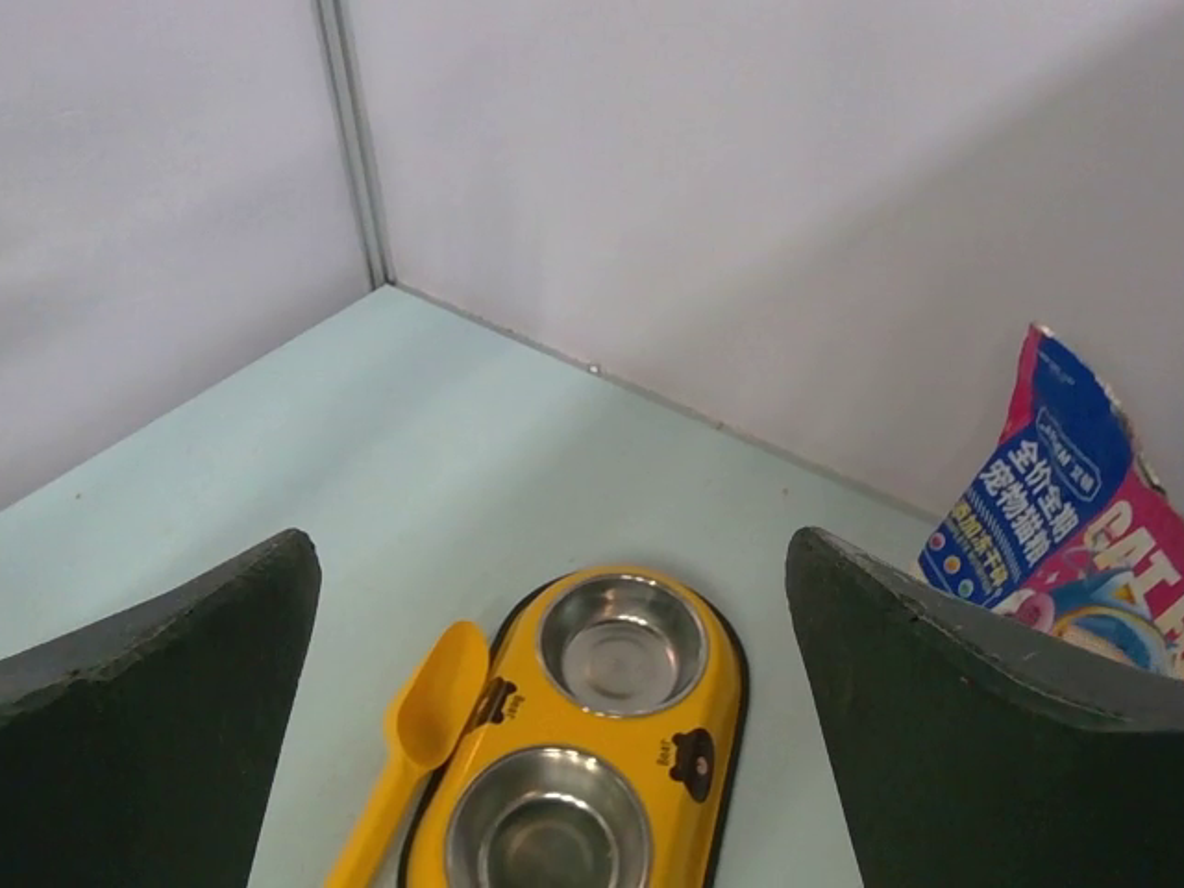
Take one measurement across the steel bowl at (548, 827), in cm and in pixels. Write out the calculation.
True size ≈ 13.4 cm
Edge pixels: (452, 817), (646, 817)
Size in pixels = 646 - 452 = 194 px
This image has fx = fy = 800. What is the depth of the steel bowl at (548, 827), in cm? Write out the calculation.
Distance = focal length × true size / size in pixels = 800 × 13.4 / 194 = 55.3 cm
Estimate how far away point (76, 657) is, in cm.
8.7
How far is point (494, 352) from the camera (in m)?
1.02
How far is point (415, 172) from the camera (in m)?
1.02
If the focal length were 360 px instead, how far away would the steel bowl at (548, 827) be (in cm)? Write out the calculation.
Distance = focal length × true size / size in pixels = 360 × 13.4 / 194 = 24.9 cm
